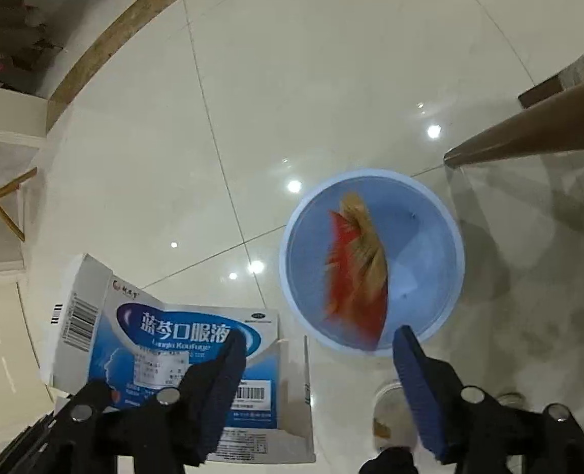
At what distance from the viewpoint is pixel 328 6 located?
2.197ft

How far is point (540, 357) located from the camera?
49.4cm

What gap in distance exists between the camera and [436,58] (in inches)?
22.74

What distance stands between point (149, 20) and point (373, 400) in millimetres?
1502

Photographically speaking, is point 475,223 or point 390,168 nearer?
point 475,223

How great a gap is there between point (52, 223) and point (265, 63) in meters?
1.229

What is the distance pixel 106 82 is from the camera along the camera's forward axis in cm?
101.6

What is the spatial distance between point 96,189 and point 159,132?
0.379m

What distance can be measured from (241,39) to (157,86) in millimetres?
330

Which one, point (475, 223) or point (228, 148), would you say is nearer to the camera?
point (475, 223)

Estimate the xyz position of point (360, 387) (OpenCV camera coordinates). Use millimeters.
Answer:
(155, 348, 652)

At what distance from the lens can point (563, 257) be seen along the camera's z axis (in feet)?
1.574

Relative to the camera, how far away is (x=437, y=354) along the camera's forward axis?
0.588 metres

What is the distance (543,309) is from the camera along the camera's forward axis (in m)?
0.497

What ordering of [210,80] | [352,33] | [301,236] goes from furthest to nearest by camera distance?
[210,80] → [352,33] → [301,236]

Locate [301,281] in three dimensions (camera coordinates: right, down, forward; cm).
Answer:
(1.5, 7.1, 48.9)

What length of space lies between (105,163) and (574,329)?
149.8 cm

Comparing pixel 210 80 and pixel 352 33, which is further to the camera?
pixel 210 80

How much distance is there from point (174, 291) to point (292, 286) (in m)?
0.517

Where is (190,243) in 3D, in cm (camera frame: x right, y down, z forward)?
(-27.7, 1.5, 82.0)

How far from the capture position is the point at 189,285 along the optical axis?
0.824 metres

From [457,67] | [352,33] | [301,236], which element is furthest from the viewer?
[352,33]

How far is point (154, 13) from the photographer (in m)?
0.927
